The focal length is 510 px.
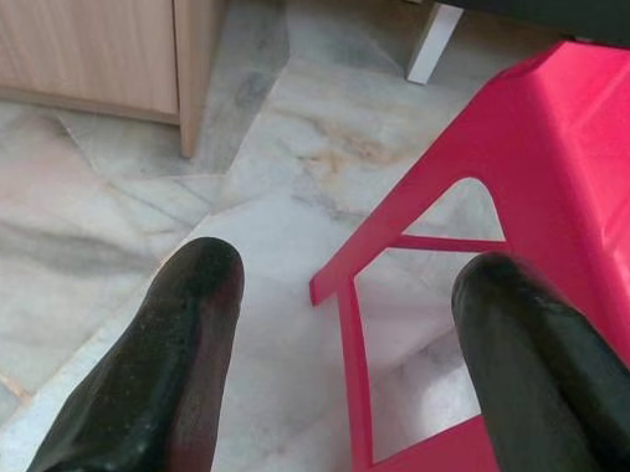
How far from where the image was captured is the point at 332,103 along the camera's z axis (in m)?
0.870

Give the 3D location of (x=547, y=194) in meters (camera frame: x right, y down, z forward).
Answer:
(0.126, -0.022, 0.273)

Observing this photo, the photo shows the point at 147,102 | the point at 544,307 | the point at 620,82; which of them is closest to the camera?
the point at 544,307

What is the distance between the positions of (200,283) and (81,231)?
2.138ft

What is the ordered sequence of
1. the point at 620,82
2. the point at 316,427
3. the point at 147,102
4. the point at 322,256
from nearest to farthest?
1. the point at 620,82
2. the point at 316,427
3. the point at 147,102
4. the point at 322,256

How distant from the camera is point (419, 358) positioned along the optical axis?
26.30 inches

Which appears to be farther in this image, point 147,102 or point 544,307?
point 147,102

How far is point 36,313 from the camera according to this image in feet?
1.980

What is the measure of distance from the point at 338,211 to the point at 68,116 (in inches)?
16.64

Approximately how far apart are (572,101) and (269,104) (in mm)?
609

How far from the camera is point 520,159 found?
29.8 centimetres

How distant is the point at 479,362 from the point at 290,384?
1.813 feet

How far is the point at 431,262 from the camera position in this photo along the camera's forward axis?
743 mm

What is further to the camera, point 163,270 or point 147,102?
point 147,102

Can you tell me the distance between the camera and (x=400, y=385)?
2.116 ft

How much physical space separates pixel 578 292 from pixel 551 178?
65 millimetres

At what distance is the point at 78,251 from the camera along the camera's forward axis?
25.65 inches

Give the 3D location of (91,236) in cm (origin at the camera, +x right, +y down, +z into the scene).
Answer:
(-29.4, 0.1, 66.4)

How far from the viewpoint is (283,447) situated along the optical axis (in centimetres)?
57.9

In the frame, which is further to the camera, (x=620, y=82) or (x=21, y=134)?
(x=21, y=134)

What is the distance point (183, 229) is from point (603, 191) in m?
0.547

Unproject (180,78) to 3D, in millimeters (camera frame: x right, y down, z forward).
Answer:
(-163, -191, 622)

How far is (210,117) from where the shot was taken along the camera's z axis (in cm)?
80.0
